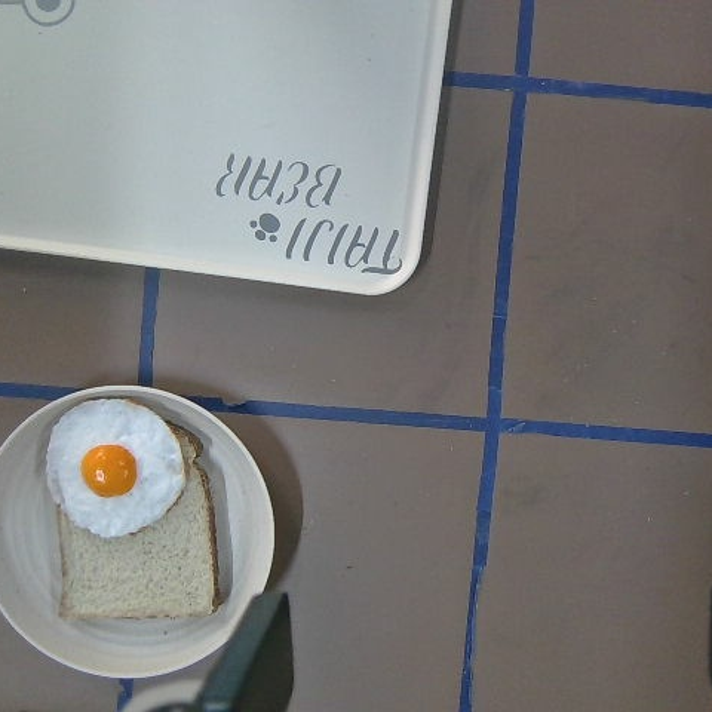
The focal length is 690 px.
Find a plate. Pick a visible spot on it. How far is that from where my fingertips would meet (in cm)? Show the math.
Where the fingertips would meet: at (497, 609), depth ≈ 16.0 cm
Plate: at (15, 525), depth ≈ 46.7 cm
Ahead = object depth - fingertip depth = 46.7 - 16.0 = 30.7 cm
Right of the fingertips ≈ -30.9 cm
Down from the fingertips ≈ 6.0 cm
Distance = √(ahead² + right² + down²) = √(30.7² + (-30.9)² + 6.0²) = 44.0 cm
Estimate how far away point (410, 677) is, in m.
0.493
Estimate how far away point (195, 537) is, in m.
0.465
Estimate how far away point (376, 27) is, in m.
0.470
